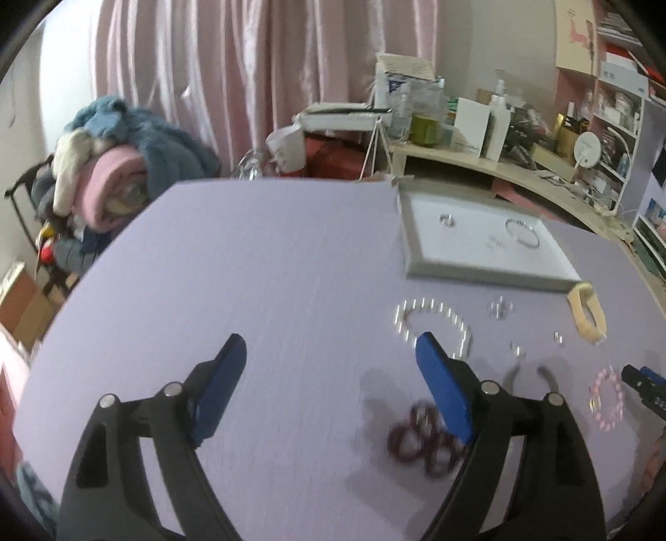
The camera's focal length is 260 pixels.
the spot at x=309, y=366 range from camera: 193mm
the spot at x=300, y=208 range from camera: 368mm
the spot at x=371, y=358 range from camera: 199mm
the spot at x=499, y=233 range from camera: 336mm
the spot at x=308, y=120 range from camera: 579mm
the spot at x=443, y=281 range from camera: 261mm
